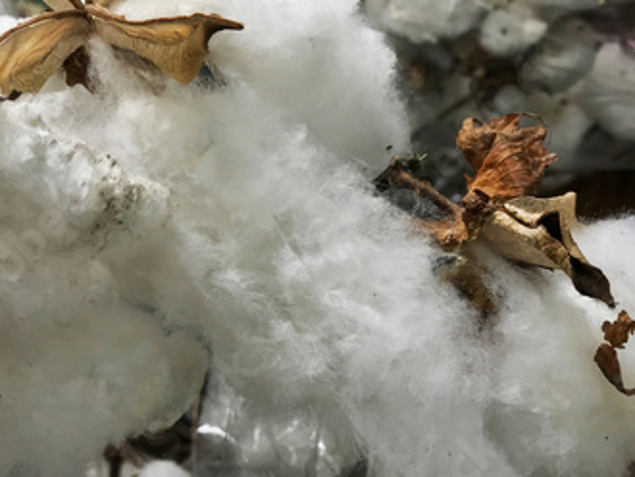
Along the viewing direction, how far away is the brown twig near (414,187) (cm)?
Roughly 28.6 centimetres.
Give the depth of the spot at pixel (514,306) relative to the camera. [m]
Roughly 0.272 metres.
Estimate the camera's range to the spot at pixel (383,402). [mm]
Roughly 269 millimetres.
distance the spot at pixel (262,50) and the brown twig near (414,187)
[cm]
Roughly 4.8 centimetres.
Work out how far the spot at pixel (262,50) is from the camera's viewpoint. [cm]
Roughly 26.3 centimetres.
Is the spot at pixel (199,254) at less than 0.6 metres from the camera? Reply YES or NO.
YES.
